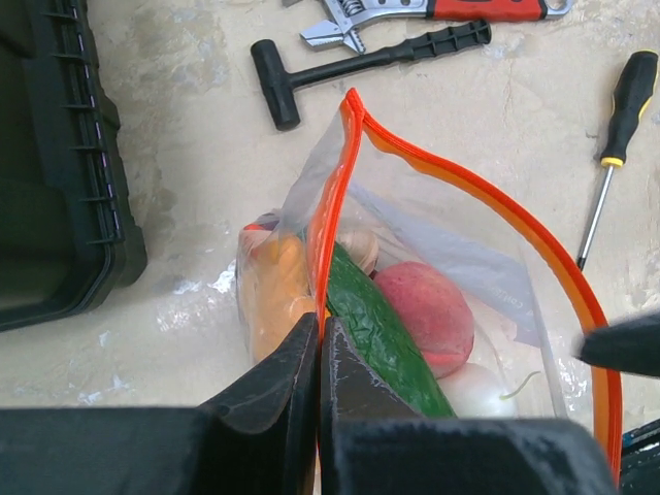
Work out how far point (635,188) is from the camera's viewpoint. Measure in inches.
Maybe 15.3 in.
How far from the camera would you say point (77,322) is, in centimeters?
Roughly 36.8 cm from the viewpoint.
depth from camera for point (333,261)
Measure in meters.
0.239 m from the camera.
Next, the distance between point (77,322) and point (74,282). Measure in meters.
roughly 0.139 m
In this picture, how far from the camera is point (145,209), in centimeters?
37.5 cm, roughly.
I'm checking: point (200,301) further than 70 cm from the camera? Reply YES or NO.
NO
